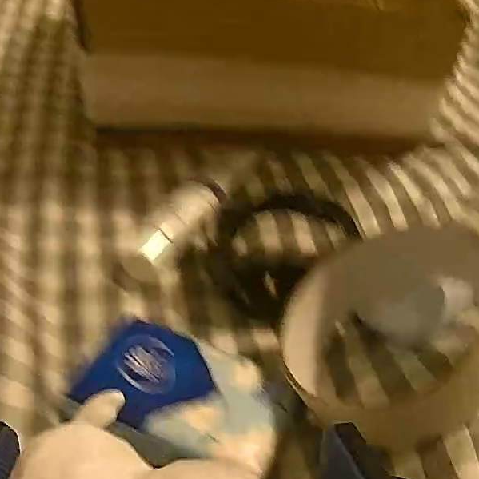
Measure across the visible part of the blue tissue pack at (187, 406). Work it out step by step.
Actual size ≈ 6.8 cm
Opposite edges: (85, 367), (275, 441)
Apparent size = √((275 − 85)² + (441 − 367)²) = 204 px
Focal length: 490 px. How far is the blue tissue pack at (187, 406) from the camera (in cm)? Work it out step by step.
Distance = focal length × actual size ÷ apparent size = 490 × 6.8 ÷ 204 = 16.3 cm
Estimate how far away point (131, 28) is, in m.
0.213
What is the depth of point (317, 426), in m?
0.162
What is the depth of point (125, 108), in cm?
25.6
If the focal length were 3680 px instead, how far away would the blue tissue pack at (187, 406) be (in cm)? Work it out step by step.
Distance = focal length × actual size ÷ apparent size = 3680 × 6.8 ÷ 204 = 122.7 cm
